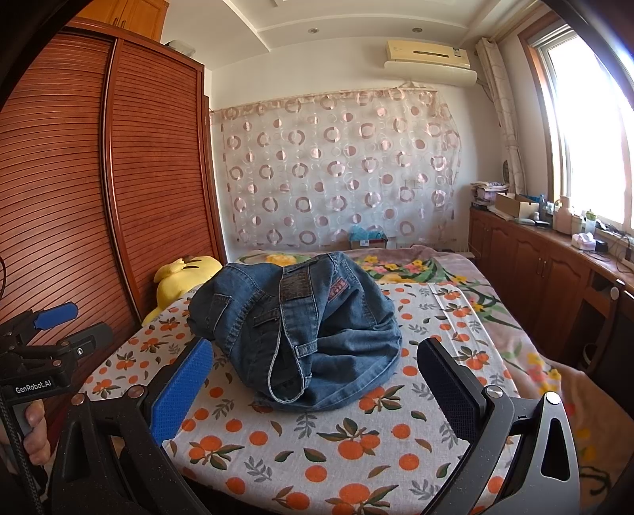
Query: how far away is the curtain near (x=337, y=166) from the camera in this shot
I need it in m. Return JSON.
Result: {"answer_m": 2.09}
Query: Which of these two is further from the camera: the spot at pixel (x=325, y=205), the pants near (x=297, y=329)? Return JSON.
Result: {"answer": "spot at pixel (x=325, y=205)"}
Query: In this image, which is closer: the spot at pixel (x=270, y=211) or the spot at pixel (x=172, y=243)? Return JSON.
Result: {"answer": "spot at pixel (x=172, y=243)"}
